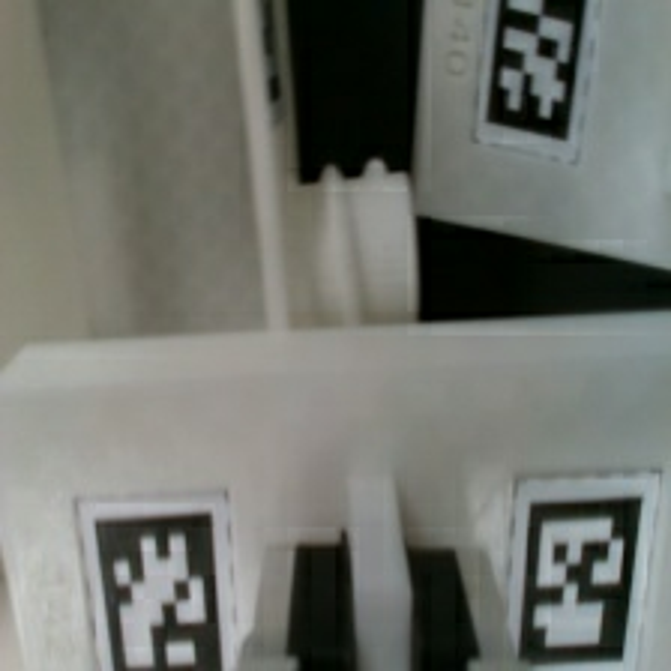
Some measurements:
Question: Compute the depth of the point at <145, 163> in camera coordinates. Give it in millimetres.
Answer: Depth: 128 mm.

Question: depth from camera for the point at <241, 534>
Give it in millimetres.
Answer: It's 78 mm away.

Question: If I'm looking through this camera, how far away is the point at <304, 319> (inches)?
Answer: Roughly 3.8 in from the viewpoint.

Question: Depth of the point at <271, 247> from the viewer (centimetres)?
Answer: Depth: 8.7 cm.

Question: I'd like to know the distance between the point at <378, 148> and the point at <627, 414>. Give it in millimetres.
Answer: roughly 72 mm

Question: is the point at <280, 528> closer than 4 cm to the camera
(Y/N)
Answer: N

